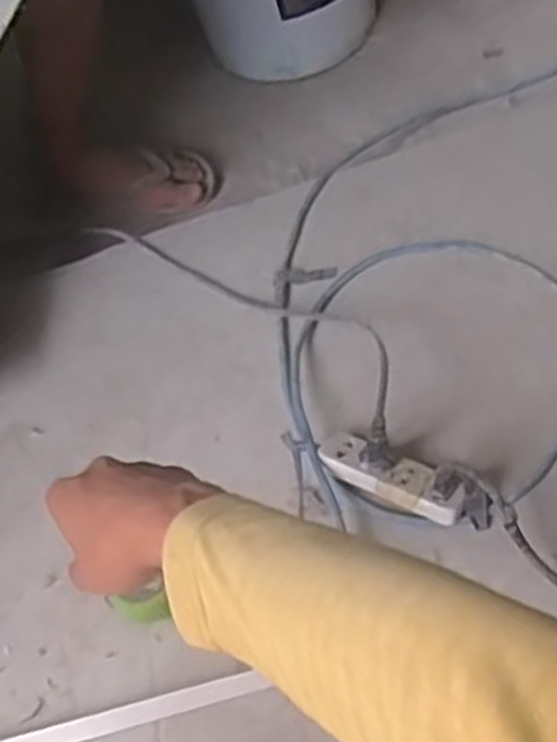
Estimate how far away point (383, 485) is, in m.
0.772
